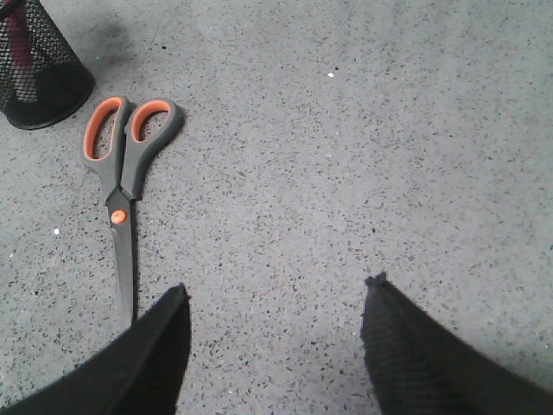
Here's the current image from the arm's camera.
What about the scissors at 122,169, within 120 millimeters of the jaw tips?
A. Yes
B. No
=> B
